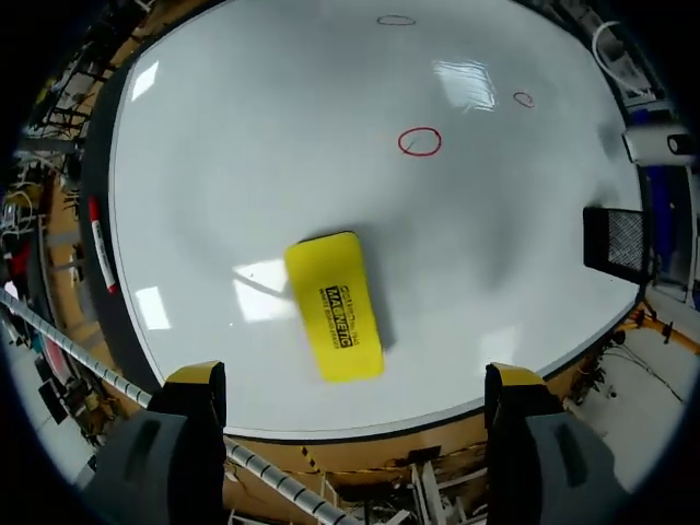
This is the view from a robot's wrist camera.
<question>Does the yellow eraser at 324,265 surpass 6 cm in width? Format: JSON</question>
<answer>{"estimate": false}</answer>
